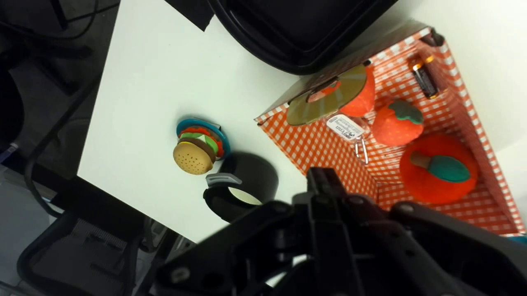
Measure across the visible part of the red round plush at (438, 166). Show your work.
Real span: about 8.3 cm
Edge pixels: (431, 135), (446, 203)
Span in pixels = sqrt((446 - 431)^2 + (203 - 135)^2) = 70 px
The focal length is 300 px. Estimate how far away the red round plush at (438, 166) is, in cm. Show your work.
Depth = focal length * real span / span in pixels = 300 * 8.3 / 70 = 35.6 cm
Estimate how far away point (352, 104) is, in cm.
32.6
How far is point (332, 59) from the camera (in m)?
0.348
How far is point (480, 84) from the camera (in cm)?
33.2
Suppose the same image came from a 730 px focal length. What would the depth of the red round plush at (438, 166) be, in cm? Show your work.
Depth = focal length * real span / span in pixels = 730 * 8.3 / 70 = 86.6 cm
